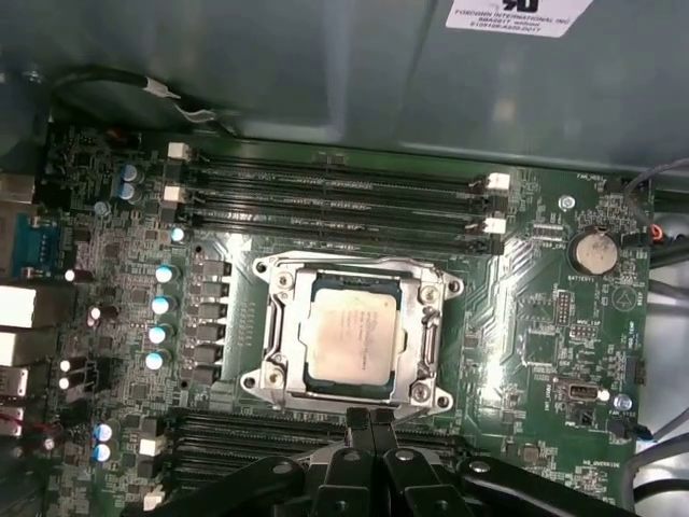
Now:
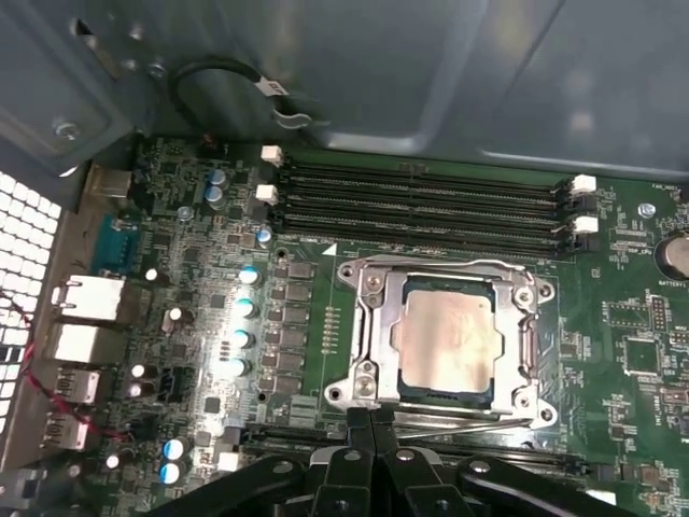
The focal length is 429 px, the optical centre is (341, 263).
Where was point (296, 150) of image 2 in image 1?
[209, 141]
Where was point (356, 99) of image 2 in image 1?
[256, 98]
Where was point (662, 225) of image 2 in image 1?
[580, 218]
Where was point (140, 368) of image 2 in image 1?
[66, 364]
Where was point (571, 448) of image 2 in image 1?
[463, 430]
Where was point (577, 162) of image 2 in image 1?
[500, 153]
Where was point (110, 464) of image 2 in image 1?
[47, 446]
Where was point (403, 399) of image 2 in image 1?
[309, 389]
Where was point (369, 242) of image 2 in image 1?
[284, 238]
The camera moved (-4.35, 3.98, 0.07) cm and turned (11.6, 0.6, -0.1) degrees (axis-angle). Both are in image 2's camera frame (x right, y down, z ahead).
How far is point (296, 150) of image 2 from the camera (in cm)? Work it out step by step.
In image 1: (209, 141)
Lens distortion: small
Without the rotation = (209, 141) rotated by (-11.6, -0.6, 0.1) degrees = (209, 230)
Disparity in x = 209 − 296 = -87 px
Pixels from centre = 209 − 341 = -132 px
Depth = (focal length × move right − pixels from centre × move ahead) ÷ disparity = (429 × (-4.35) − (-132) × 0.07) ÷ (-87) = (-1866.15 − (-9.24)) ÷ (-87) = -1856.91 ÷ (-87) = 21.3 cm
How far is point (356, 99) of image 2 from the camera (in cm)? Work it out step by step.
In image 1: (256, 98)
Lens distortion: small
Without the rotation = (256, 98) rotated by (-11.6, -0.6, 0.1) degrees = (256, 191)
Disparity in x = 256 − 356 = -100 px
Pixels from centre = 256 − 341 = -85 px
Depth = (focal length × move right − pixels from centre × move ahead) ÷ disparity = (429 × (-4.35) − (-85) × 0.07) ÷ (-100) = (-1866.15 − (-5.95)) ÷ (-100) = -1860.2 ÷ (-100) = 18.6 cm
